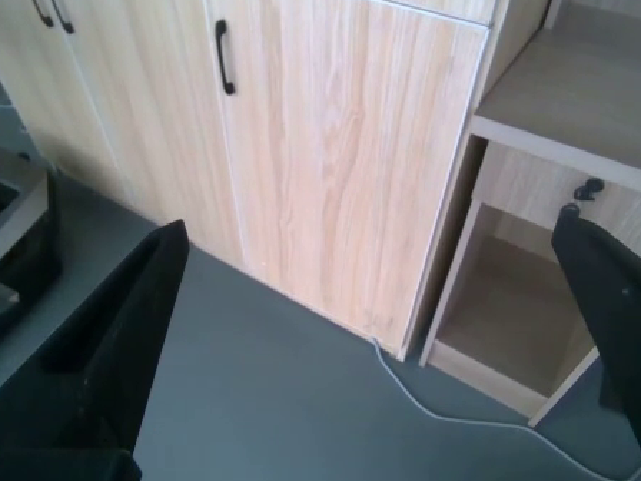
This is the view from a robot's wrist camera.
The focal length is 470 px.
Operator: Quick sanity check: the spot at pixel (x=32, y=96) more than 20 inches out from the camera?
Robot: Yes
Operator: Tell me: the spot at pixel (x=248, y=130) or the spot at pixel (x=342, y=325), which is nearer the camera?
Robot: The spot at pixel (x=248, y=130) is closer.
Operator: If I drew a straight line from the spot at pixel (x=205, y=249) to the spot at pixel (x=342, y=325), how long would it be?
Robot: roughly 15.4 inches
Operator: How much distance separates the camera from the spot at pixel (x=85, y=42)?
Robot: Approximately 35.2 inches.
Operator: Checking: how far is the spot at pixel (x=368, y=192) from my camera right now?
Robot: Roughly 30.2 inches from the viewpoint.
